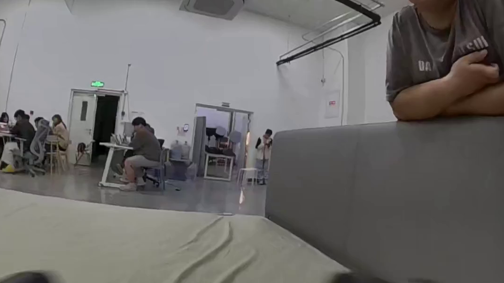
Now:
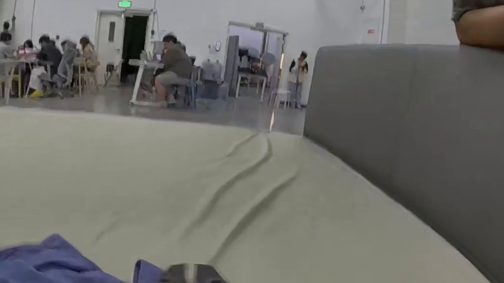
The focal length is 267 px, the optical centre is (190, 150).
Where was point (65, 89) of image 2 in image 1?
[37, 166]
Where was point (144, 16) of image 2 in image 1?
[115, 97]
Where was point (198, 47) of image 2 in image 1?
[167, 129]
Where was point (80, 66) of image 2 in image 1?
[52, 144]
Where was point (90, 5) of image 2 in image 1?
[64, 83]
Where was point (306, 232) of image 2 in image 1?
out of view
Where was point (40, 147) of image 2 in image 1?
[16, 231]
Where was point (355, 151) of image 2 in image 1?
[311, 229]
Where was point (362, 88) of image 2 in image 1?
[314, 171]
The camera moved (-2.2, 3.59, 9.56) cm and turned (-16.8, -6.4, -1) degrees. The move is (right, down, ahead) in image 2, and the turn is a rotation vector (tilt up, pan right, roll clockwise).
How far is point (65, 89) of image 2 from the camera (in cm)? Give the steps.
Match in image 1: (37, 166)
Lens distortion: too large to triangulate
Depth ~ 474.4 cm
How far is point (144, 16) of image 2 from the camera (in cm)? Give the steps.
Match in image 1: (115, 97)
Lens distortion: too large to triangulate
Depth ~ 644.9 cm
